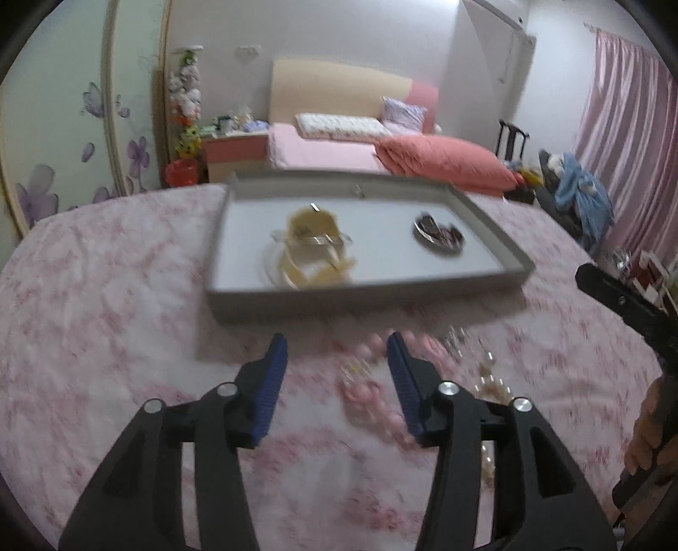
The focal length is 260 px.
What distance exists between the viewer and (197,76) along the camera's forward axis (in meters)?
1.22

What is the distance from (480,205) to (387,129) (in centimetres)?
166.7

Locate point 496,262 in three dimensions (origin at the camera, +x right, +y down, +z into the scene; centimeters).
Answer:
(20.2, -1.9, 28.8)

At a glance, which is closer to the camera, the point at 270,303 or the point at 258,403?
the point at 258,403

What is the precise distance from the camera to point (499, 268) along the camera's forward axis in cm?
27.8

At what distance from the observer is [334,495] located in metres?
0.10

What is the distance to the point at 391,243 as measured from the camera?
0.910 ft

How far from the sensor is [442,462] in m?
0.05

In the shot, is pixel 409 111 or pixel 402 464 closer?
pixel 402 464

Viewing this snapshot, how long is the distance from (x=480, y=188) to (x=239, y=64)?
1883mm

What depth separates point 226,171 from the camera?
1.65 m

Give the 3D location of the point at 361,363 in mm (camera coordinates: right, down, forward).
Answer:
(16, 59, 171)

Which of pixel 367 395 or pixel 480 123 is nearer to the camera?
pixel 367 395

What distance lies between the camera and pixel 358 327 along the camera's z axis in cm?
19.2

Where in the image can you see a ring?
(439, 235)

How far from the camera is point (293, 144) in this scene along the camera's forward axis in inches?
55.82

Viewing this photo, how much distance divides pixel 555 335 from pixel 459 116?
2.71m

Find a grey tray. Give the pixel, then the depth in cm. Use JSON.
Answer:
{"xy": [365, 293], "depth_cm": 18.1}

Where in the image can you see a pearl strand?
(487,382)

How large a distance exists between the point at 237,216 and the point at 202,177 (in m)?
1.82
